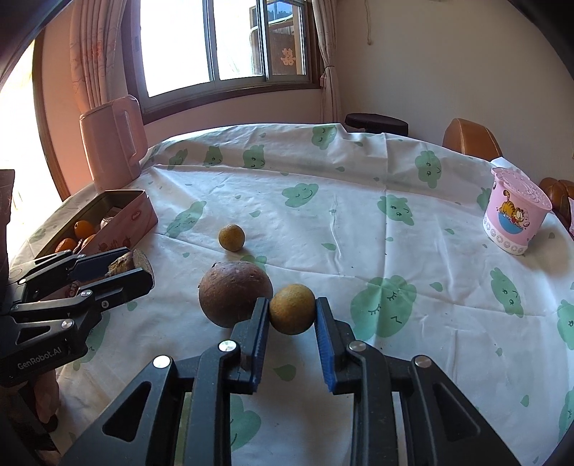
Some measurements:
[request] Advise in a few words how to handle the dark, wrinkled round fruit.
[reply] Grip gently around its sides.
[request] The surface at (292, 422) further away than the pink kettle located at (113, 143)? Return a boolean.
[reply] False
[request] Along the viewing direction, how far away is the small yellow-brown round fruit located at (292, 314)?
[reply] 4.2 inches from the camera.
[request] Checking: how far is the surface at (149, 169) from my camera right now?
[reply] The surface at (149, 169) sits about 16.3 inches away.
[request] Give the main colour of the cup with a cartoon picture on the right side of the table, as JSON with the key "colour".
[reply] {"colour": "pink"}
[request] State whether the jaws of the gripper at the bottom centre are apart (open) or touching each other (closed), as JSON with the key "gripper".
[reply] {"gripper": "open"}
